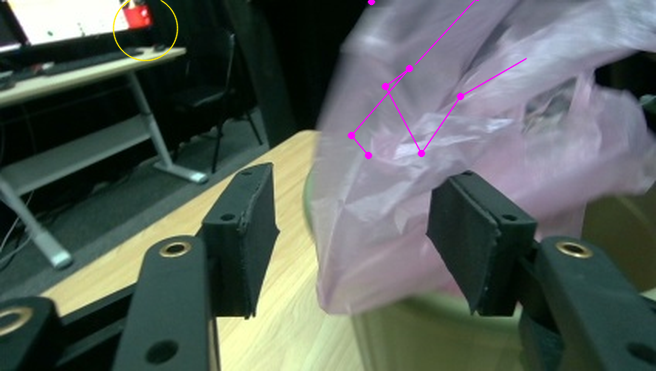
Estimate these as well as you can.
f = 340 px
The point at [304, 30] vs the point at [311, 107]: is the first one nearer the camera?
yep
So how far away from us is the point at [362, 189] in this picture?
roughly 0.11 m
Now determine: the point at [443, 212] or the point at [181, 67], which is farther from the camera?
the point at [181, 67]
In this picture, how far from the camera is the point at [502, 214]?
roughly 0.08 m
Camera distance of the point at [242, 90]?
roughly 2.23 m
